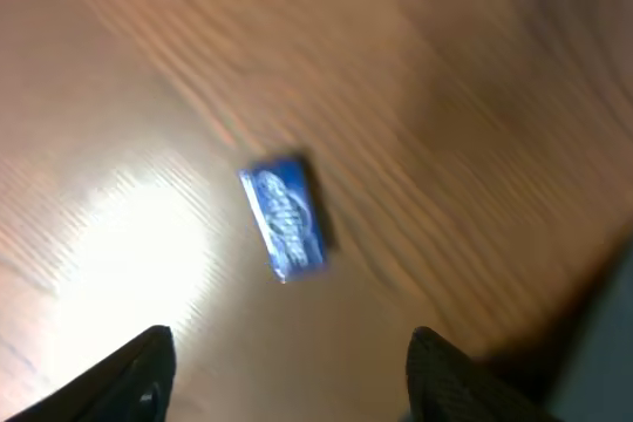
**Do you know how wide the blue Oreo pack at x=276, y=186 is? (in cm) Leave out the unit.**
3.9

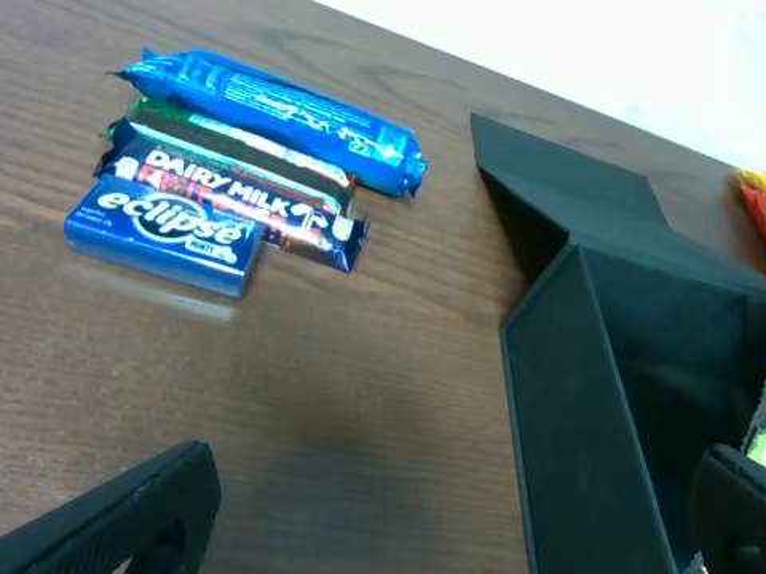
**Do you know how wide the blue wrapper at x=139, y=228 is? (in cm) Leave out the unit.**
3.9

